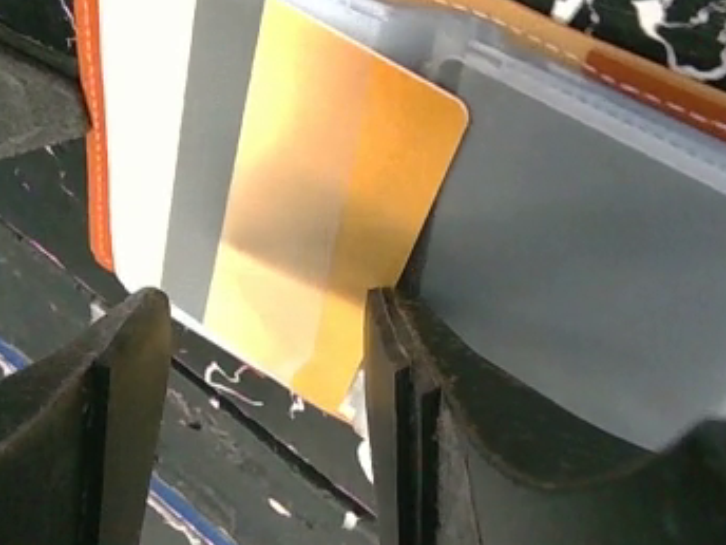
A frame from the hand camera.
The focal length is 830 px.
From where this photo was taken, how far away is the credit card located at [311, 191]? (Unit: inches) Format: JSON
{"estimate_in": 5.7}
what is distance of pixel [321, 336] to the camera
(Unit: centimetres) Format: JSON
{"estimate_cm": 16.5}
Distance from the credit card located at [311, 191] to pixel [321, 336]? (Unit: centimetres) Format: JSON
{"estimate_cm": 3.4}
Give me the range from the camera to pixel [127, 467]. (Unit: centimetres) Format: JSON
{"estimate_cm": 11.6}
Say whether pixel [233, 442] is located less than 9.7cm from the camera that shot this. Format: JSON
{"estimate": false}
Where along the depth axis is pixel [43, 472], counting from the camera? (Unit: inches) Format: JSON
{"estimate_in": 3.0}
